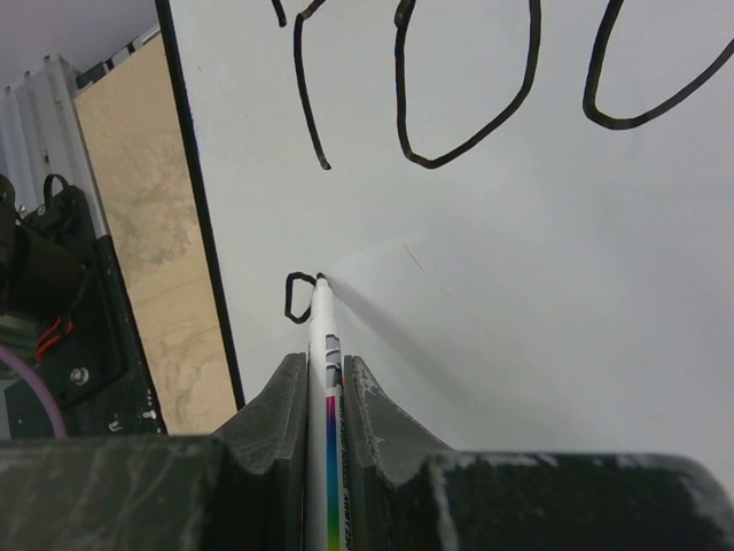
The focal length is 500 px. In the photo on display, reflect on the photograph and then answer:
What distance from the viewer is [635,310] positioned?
15.4cm

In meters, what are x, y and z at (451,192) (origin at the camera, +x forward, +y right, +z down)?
(0.160, 0.026, -0.026)

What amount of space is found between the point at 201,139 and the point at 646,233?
0.488 feet

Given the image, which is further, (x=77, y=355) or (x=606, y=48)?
(x=77, y=355)

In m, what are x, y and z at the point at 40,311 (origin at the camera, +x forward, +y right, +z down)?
(0.363, -0.250, 0.028)

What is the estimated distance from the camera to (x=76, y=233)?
1.366 ft

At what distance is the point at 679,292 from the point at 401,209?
0.09 meters

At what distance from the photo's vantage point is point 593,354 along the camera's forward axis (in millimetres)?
164

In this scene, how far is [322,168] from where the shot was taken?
17.2 cm

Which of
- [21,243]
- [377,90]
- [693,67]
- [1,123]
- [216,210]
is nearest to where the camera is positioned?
[693,67]

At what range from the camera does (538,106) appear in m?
0.14

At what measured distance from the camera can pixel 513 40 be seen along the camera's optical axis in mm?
136

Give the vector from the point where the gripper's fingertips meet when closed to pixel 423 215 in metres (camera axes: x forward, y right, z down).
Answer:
(0.019, 0.030, -0.048)

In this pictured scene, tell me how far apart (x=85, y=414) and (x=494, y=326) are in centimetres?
32.8

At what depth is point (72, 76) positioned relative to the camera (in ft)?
1.74

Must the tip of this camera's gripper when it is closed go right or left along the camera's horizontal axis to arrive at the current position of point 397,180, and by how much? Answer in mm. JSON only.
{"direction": "right", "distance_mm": 21}

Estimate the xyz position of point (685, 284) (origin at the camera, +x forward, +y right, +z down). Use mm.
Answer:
(147, 91, 3)

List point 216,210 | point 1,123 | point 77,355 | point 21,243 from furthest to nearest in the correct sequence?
point 1,123 > point 77,355 > point 21,243 > point 216,210

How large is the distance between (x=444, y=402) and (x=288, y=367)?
86mm

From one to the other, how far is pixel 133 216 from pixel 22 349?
0.14m

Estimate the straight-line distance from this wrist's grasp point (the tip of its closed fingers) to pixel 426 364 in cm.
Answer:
5.3

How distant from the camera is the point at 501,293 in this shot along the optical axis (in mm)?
167

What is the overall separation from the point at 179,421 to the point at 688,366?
304 millimetres

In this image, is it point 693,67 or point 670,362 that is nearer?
point 693,67

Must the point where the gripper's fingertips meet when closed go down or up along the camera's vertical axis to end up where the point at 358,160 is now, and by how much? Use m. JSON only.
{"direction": "up", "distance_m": 0.067}

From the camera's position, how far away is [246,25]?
0.504 ft

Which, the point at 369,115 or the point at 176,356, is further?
the point at 176,356
